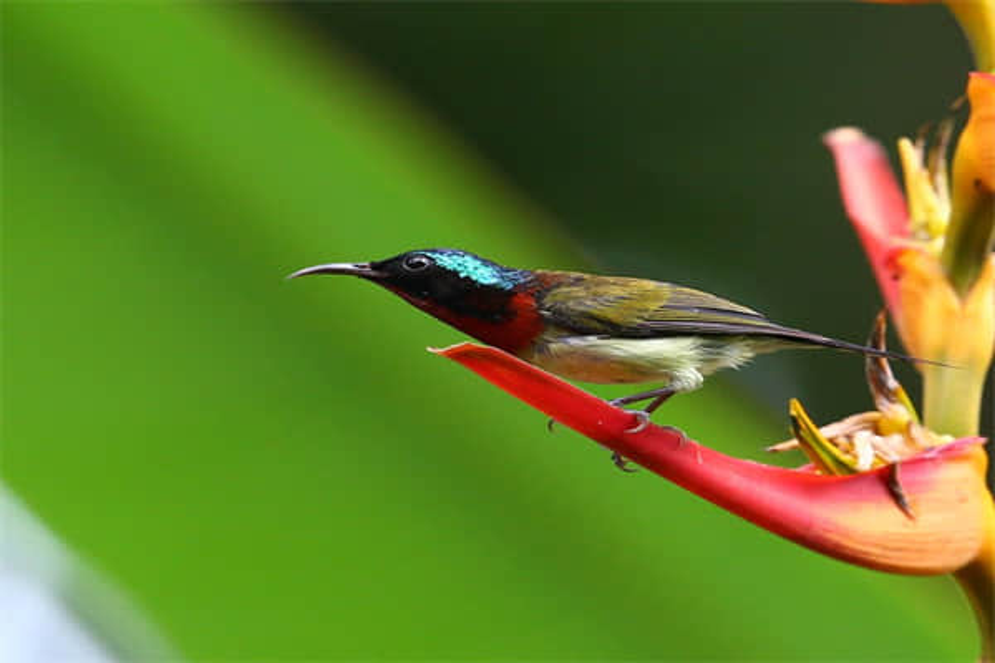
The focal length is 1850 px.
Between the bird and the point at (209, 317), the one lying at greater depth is the point at (209, 317).
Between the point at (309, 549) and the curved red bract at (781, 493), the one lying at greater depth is the point at (309, 549).
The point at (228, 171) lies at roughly 42.6 cm from the camera.
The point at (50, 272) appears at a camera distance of 41.0 cm.
